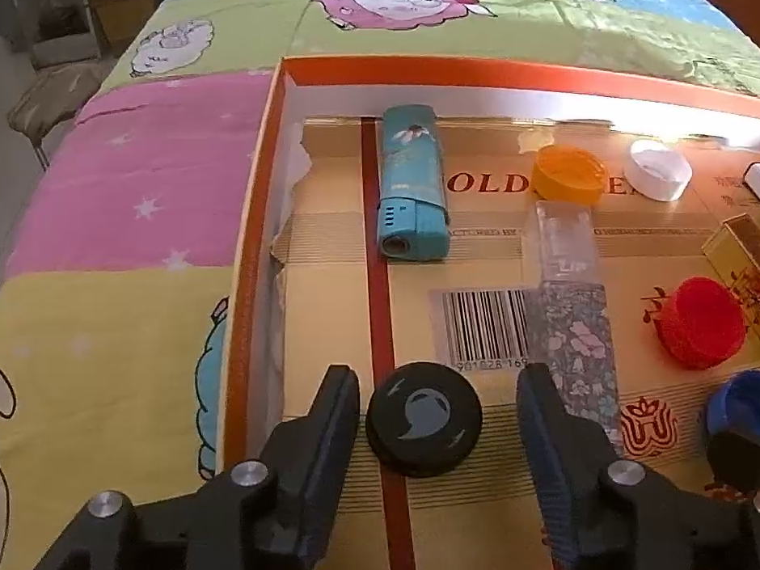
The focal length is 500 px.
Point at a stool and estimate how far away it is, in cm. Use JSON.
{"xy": [66, 87], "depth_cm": 81.6}
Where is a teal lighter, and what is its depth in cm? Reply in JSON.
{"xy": [412, 197], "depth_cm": 16.1}
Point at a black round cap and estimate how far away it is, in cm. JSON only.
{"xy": [426, 412], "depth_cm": 11.8}
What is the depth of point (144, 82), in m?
0.22
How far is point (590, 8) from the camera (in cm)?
34.6
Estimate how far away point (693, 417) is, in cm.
13.7
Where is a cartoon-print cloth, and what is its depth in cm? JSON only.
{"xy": [89, 386], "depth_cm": 12.0}
